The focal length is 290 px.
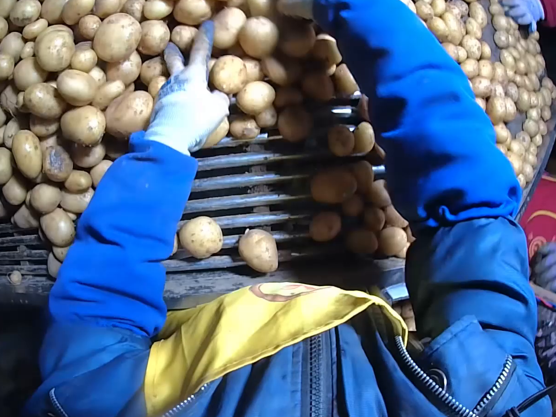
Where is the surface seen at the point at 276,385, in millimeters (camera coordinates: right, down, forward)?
(3, 95, 133)

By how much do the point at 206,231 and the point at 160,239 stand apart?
0.401 ft

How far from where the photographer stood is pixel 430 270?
0.188m

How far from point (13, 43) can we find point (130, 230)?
13.43 inches

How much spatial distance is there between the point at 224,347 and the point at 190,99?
0.238m

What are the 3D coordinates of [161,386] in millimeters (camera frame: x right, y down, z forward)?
(-74, 122, 153)

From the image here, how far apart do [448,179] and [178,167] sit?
0.241 m

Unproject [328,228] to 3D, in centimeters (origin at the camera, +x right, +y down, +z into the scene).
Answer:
(7.4, 2.9, 40.7)

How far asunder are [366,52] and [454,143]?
0.110 m

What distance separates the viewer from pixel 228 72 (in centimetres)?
30.7

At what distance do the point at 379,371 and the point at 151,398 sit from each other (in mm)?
143

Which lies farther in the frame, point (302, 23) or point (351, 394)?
point (302, 23)

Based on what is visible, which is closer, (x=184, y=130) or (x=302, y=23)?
(x=184, y=130)

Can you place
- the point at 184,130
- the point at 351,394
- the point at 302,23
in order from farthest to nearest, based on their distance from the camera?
1. the point at 302,23
2. the point at 184,130
3. the point at 351,394

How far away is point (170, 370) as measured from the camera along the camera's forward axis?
0.171m

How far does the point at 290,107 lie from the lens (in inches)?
15.11

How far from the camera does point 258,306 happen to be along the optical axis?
8.27 inches

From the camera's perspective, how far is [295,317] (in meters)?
0.184

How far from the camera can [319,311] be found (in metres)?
0.187

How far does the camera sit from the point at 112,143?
0.363m

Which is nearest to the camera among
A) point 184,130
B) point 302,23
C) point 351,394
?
point 351,394

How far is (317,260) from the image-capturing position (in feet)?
1.508
